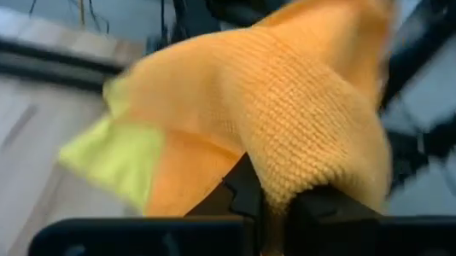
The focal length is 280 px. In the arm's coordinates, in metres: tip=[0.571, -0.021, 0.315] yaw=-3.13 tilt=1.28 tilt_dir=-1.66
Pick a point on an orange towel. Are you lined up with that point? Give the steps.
Orange towel: pixel (285, 172)
Where the gripper would land if lowered straight down: (266, 160)
Gap right in the image ≈ -0.005 m (measured in the arm's xy plane; from this camera angle, the point appears right of the landing spot)
Gap up in the image ≈ -0.026 m
Image right, in the arm's axes = (cos(yaw), sin(yaw)) = (cos(-3.13), sin(-3.13)) = (-1.000, -0.012)
Image up, in the arm's axes = (-sin(yaw), cos(yaw)) = (0.012, -1.000)
Move = gap right × image right + gap up × image up = -0.005 × (-1.000, -0.012) + (-0.026) × (0.012, -1.000) = (0.005, 0.026) m
Goal = tip + move = (0.571, -0.021) + (0.005, 0.026) = (0.576, 0.005) m
Length of the move = √(0.005² + 0.026²) = 0.026 m
Lined up (within 0.02 m)? 0.026 ≥ 0.02, so no
